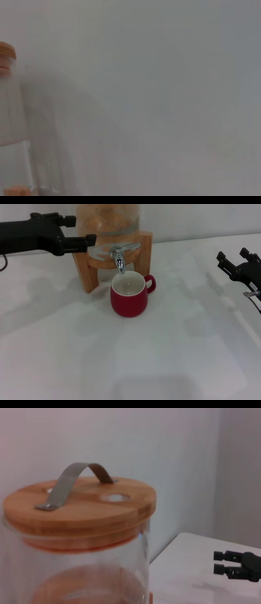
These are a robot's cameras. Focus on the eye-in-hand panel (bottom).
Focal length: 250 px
Q: For the point at 47,449 and the bent metal strap handle located at 67,486, whose distance to the camera is larger?
A: the point at 47,449
Q: What depth would a depth sensor at the camera report for the round wooden lid located at 82,506, in centimeters?
A: 21.3 centimeters
Q: The point at 9,517 is how far from the camera, in centimeters?
A: 20.7 centimeters
Q: Guess how far the point at 161,438 is from the lens. In centimeters, please.
A: 56.3 centimeters
Q: Is it the case that the point at 151,470 is closer to the camera than the point at 152,543? Answer yes or no.
A: yes
Q: Estimate the camera's range to the point at 30,459. In centimeters, please.
A: 30.9 centimeters
